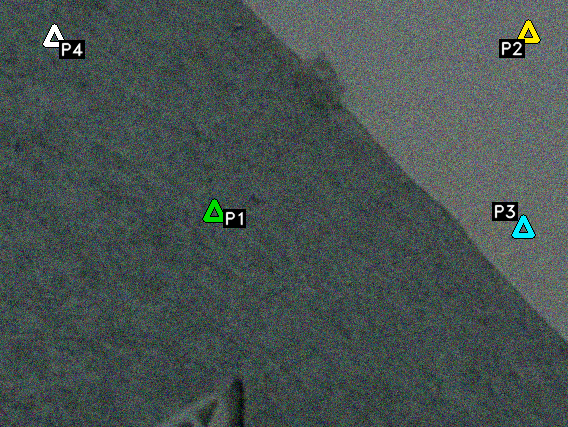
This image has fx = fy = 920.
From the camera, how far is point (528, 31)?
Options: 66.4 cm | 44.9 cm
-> 44.9 cm
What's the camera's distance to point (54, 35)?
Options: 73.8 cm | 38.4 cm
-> 38.4 cm
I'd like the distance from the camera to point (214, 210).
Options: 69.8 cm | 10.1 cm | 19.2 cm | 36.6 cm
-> 36.6 cm
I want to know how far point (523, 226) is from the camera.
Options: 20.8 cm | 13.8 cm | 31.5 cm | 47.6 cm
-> 47.6 cm
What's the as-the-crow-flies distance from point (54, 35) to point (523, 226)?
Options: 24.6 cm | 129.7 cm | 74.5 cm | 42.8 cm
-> 24.6 cm
